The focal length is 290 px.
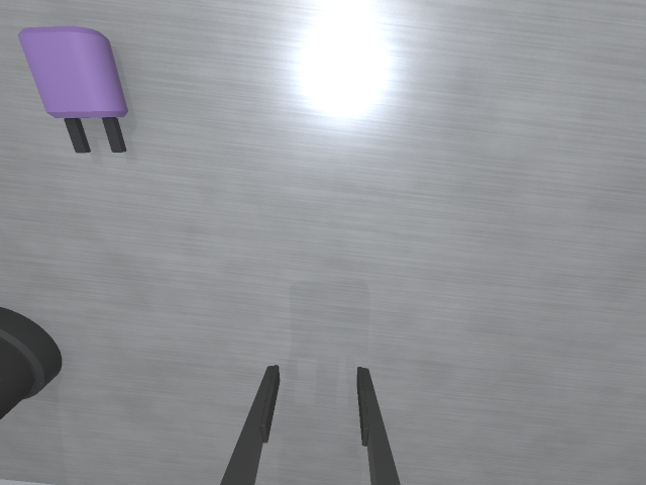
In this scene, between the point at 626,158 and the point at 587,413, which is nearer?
the point at 626,158

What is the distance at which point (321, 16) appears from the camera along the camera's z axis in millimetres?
148

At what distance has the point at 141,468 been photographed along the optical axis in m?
0.319

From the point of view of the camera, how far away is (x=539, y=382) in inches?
9.68

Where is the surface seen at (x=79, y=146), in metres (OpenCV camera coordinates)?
(-0.141, -0.056, 0.166)

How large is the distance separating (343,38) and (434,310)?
19.0 centimetres

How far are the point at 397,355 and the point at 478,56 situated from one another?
0.699 ft

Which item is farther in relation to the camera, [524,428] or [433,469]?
[433,469]

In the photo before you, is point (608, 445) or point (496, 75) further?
point (608, 445)

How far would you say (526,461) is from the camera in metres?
0.290

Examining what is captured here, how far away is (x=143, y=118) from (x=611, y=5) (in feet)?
0.841

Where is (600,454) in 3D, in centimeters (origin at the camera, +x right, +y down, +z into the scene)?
(27.3, 20.8, 28.1)

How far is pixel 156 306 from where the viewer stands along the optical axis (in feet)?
0.746

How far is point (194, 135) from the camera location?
174 mm

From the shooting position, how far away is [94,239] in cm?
20.5

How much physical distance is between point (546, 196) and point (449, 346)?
13.1 cm

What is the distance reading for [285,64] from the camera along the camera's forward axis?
0.516 ft
